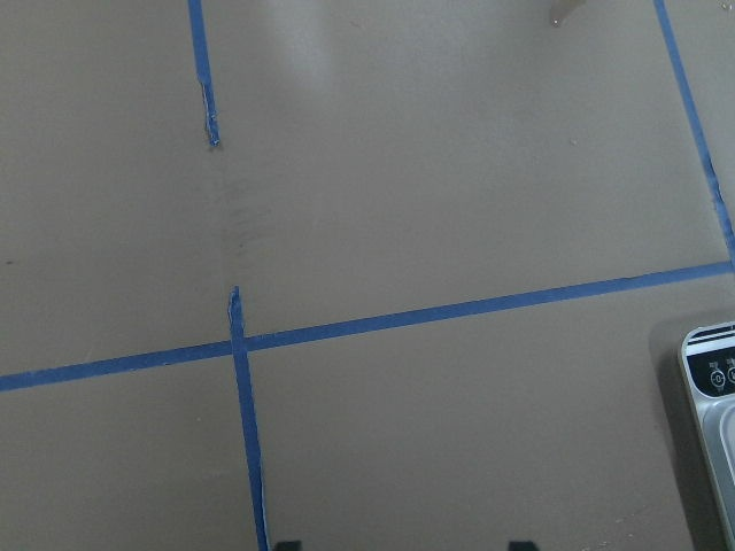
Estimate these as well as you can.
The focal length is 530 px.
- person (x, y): no person in this image
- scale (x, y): (711, 389)
